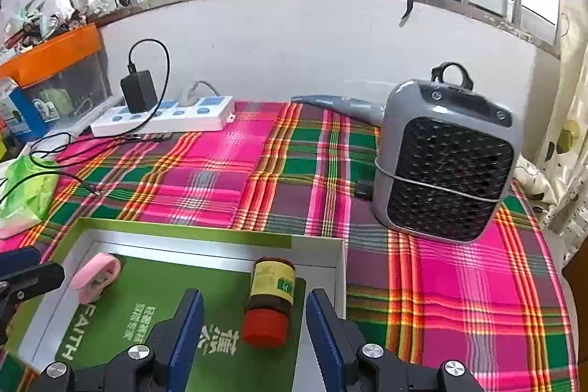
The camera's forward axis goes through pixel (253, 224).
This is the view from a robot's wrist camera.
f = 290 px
Question: Find the green card marked FAITH in the camera frame (x right, y down, z forward) and report its coordinates in m.
Answer: (-0.011, 0.099, 0.166)

Question: Tell me the coordinates of the grey fan heater in the camera's frame of reference, where the axes are x right, y down, z forward, in m.
Answer: (0.136, -0.043, 0.165)

Question: Give me the signed offset of the brown bottle from the camera along each of the axes x right, y down, z forward, in m.
Answer: (0.011, 0.045, 0.170)

